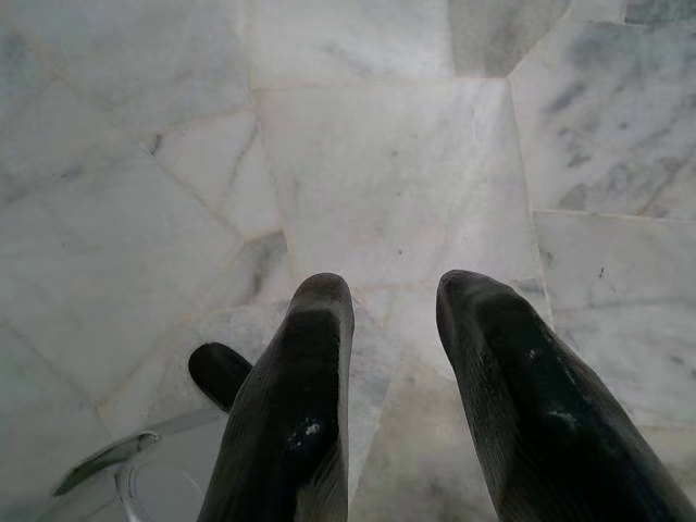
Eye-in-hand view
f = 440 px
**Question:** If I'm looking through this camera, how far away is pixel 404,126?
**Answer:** Pixel 404,126 sits about 699mm away.

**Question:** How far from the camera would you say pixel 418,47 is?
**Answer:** Roughly 709mm from the viewpoint.

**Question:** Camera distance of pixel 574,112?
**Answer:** Close to 710mm.

